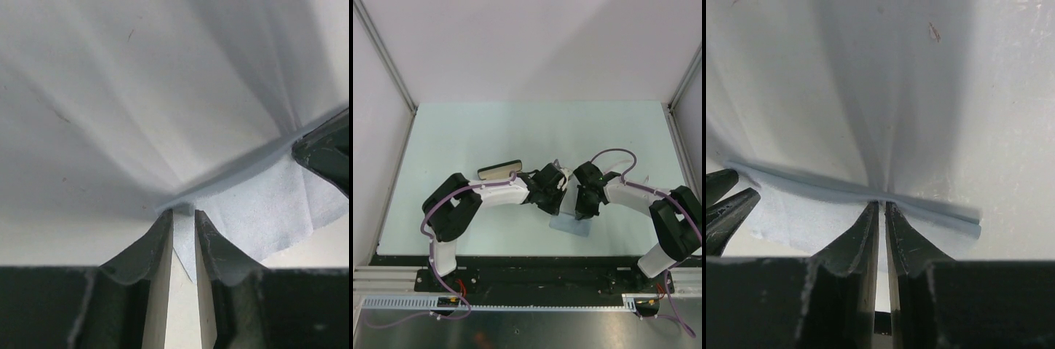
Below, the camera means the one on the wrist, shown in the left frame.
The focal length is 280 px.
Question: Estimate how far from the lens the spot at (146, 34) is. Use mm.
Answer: 121mm.

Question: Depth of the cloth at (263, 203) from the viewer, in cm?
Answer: About 17cm from the camera.

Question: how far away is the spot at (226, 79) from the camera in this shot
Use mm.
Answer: That's 135mm.

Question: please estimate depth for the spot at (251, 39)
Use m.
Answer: About 0.13m from the camera.

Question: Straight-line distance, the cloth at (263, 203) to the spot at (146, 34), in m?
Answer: Roughly 0.11m in a straight line.

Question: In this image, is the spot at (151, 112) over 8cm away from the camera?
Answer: Yep

